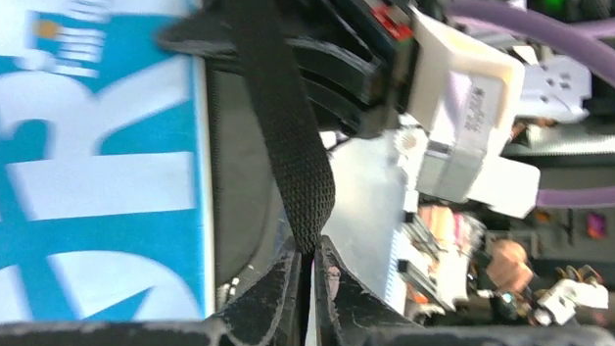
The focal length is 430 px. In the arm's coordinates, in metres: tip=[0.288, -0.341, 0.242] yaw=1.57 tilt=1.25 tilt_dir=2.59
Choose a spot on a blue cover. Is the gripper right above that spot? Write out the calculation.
Blue cover: pixel (51, 226)
Spot straight below the gripper: (140, 235)
Gap right in the image ≈ -0.028 m
Gap up in the image ≈ 0.005 m
Image right, in the arm's axes = (cos(yaw), sin(yaw)) = (cos(1.57), sin(1.57)) = (0.001, 1.000)
Image up, in the arm's axes = (-sin(yaw), cos(yaw)) = (-1.000, 0.001)
Move = gap right × image right + gap up × image up = -0.028 × (0.001, 1.000) + 0.005 × (-1.000, 0.001) = (-0.005, -0.028) m
New position = tip + move = (0.288, -0.341) + (-0.005, -0.028) = (0.283, -0.369) m
Distance to move = √((-0.005)² + (-0.028)²) = 0.028 m
Lined up (within 0.02 m)? 0.028 ≥ 0.02, so no
